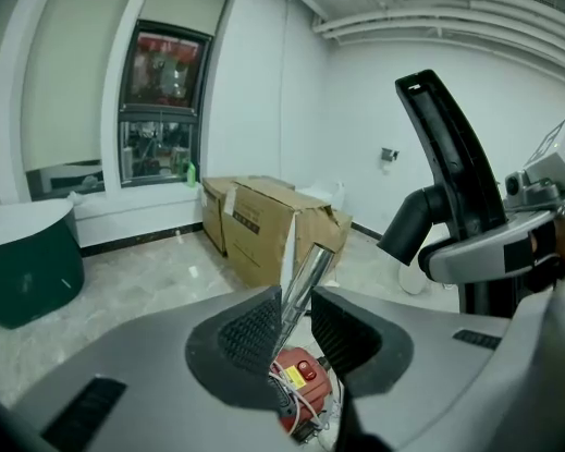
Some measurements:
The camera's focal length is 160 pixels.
Operator: i need the depth for the surface at (434,222)
[millimeters]
Robot: 117 mm
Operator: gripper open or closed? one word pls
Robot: Open
Operator: How far off is the silver vacuum wand at pixel (309,272) from whoever took this picture in millimeters?
Robot: 180 mm
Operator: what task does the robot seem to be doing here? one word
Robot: Vacuuming
Operator: What's the z-distance of the surface at (336,107) from the camera in millimeters?
Robot: 1721 mm
Operator: What's the length of the vector from the silver vacuum wand at pixel (309,272) to the surface at (241,117) in millimeters?
Robot: 1592 mm
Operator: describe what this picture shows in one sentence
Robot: A wrist-camera view of a gripper's dark ridged fingers with a shiny metal tube between them, a red device with a yellow label below, and cardboard boxes, a window and a dark green tub in a white-walled room behind.
